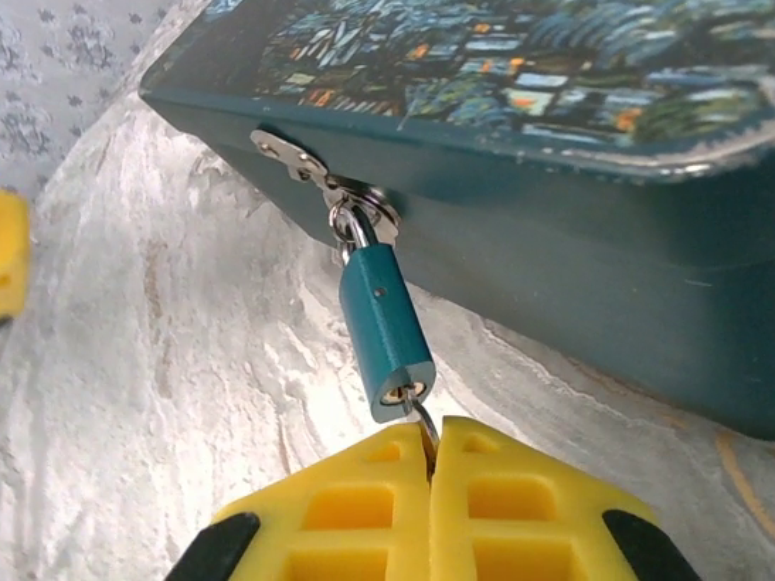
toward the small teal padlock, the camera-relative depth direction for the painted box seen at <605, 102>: farther
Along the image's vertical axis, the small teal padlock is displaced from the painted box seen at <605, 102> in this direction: down.
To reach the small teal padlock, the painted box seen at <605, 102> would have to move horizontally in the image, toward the left.
